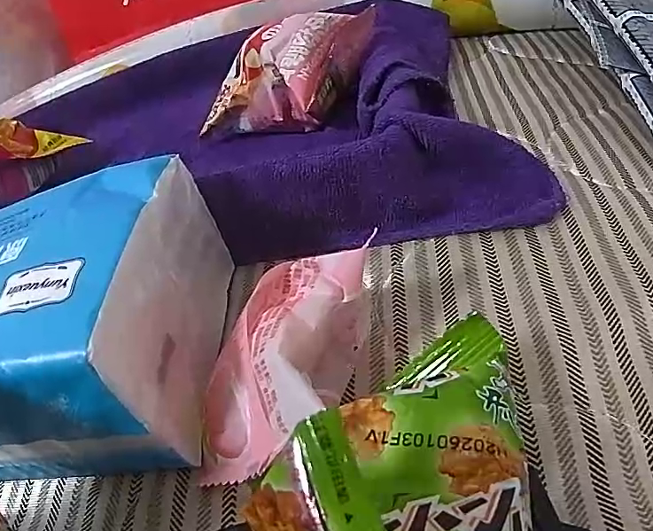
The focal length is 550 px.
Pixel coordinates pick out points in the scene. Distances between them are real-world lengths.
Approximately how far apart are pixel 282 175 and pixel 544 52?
0.224 m

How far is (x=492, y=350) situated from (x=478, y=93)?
0.211 m

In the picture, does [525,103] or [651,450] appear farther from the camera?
[525,103]

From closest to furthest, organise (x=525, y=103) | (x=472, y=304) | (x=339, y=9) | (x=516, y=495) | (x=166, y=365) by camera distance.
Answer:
(x=516, y=495) → (x=166, y=365) → (x=472, y=304) → (x=525, y=103) → (x=339, y=9)

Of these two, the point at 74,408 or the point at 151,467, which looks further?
the point at 151,467

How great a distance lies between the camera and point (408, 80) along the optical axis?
0.688 feet

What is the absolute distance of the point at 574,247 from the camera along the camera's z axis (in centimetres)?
17.2

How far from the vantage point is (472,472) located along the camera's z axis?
8.4cm

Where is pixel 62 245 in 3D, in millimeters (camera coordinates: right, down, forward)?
(-72, -8, 137)

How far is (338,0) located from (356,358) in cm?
27.3

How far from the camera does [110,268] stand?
0.126 m

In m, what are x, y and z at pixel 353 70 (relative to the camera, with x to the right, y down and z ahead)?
(0.011, -0.094, 0.252)

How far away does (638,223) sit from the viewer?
17.4 centimetres

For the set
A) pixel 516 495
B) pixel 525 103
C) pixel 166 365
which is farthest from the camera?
pixel 525 103

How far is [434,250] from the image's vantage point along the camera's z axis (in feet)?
0.614

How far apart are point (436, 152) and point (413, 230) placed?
0.096 feet

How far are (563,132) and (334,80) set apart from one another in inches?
4.25

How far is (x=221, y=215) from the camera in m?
0.191

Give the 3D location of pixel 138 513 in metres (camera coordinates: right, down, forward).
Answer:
(-0.055, 0.067, 0.137)

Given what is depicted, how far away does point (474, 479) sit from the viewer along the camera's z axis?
0.272 ft

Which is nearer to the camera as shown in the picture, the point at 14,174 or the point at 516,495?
the point at 516,495

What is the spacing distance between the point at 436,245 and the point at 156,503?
0.406 feet

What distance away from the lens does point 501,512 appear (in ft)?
0.265
